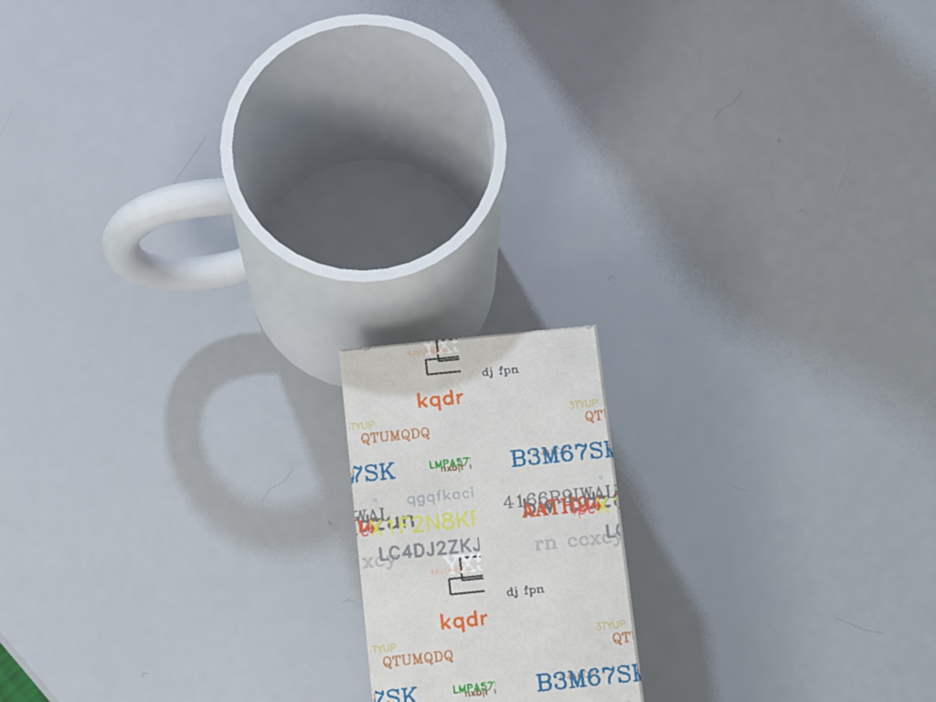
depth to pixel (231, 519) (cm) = 72.7
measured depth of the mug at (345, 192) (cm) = 75.1
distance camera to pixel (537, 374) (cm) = 66.0
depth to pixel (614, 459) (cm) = 73.4
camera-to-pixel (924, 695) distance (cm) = 71.5
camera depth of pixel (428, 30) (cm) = 65.9
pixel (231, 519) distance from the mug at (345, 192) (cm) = 10.5
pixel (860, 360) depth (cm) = 74.3
